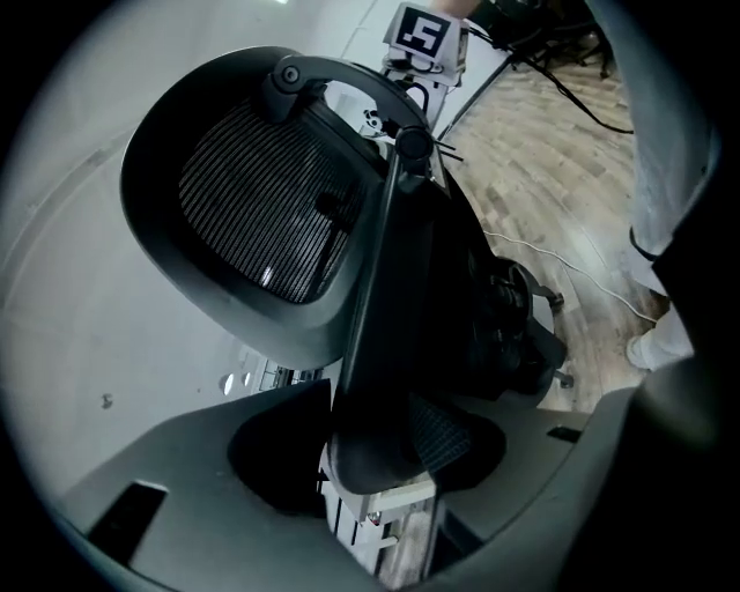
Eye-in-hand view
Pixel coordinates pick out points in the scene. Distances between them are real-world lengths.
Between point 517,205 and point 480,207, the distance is 35 cm.
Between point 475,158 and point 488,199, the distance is 74 cm.
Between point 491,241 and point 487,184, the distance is 65 cm.
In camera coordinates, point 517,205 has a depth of 95 cm.
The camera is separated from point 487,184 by 125 cm.
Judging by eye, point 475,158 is 144 cm from the camera.
